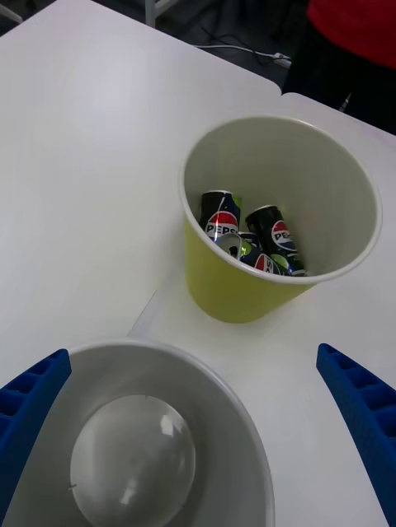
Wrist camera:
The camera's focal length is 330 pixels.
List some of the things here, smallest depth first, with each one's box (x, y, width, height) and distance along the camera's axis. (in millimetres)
- yellow bucket: [179, 117, 203, 206], 384 mm
- black pepsi can: [216, 234, 65, 40], 385 mm
- black pepsi can: [199, 190, 42, 51], 388 mm
- black pepsi can: [246, 205, 60, 71], 434 mm
- black pepsi can: [238, 231, 22, 18], 445 mm

